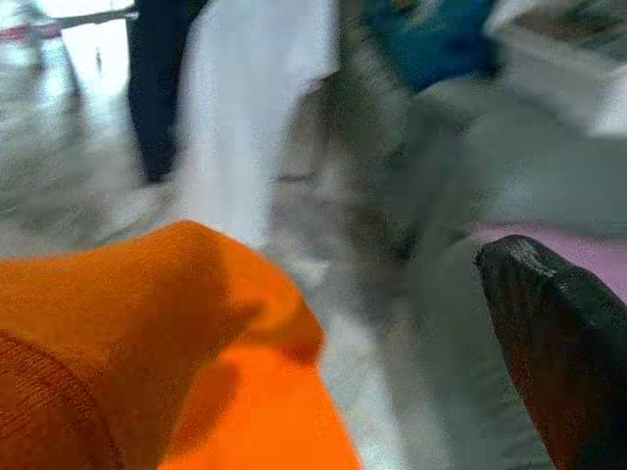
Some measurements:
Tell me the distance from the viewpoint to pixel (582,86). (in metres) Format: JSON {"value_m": 0.831}
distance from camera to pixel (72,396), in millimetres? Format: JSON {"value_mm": 67}
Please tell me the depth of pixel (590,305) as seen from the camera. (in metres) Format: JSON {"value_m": 0.066}
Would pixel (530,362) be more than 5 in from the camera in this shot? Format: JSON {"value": false}
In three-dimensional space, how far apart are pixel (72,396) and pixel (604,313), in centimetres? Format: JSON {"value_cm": 9.0}
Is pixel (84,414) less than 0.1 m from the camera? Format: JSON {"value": true}
